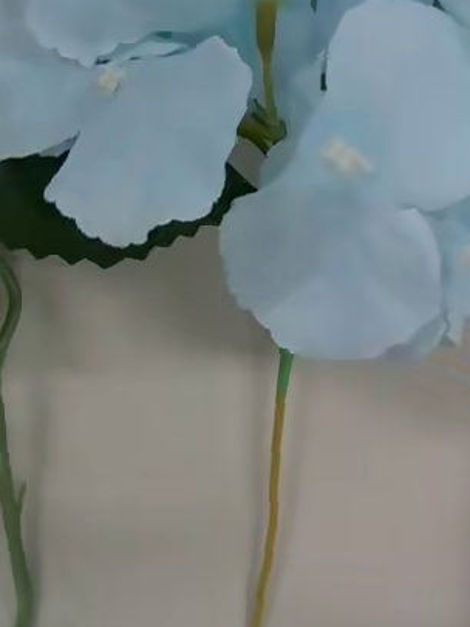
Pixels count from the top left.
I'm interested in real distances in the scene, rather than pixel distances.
**Question:** Please give distance of point column 8, row 528 from point column 122, row 309.
**Answer:** 10.1 centimetres

**Question:** How far is point column 78, row 479 away from point column 311, row 430?
**Answer:** 8.9 centimetres

**Question:** how far is point column 197, row 613 from point column 220, row 340 in real life
**Answer:** 10.9 centimetres

